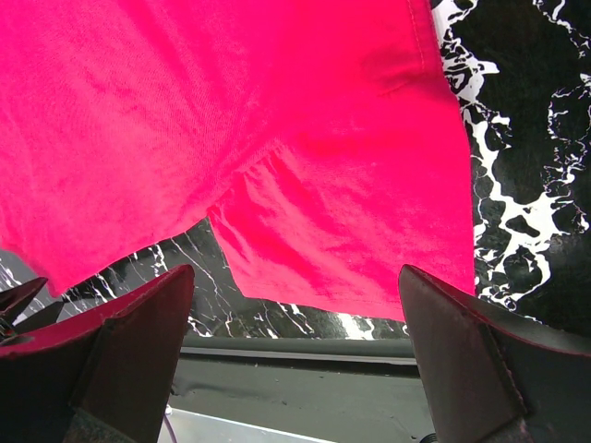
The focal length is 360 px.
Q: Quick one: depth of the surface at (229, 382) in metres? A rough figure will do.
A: 0.46 m
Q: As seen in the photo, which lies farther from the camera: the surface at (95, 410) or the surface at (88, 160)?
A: the surface at (88, 160)
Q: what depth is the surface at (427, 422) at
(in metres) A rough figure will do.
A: 0.33 m
